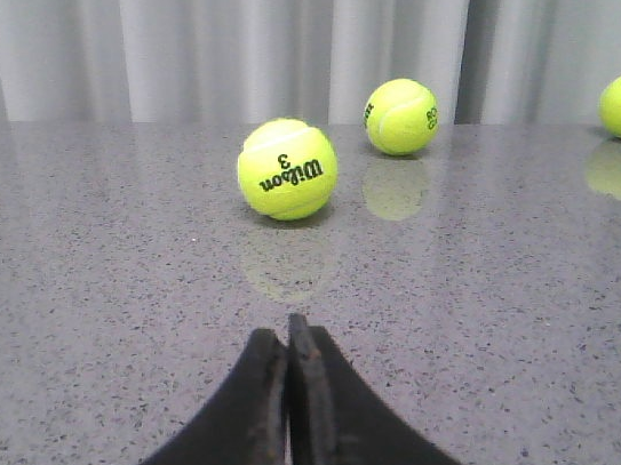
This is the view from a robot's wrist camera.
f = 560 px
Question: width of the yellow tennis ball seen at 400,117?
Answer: 6.5 cm

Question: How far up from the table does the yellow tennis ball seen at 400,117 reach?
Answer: 6.2 cm

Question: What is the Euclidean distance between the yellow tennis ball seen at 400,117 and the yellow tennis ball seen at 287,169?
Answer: 17.8 cm

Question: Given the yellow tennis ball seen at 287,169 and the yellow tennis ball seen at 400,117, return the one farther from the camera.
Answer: the yellow tennis ball seen at 400,117

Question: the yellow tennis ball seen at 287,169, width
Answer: 6.5 cm

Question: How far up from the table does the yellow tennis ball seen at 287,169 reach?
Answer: 6.3 cm

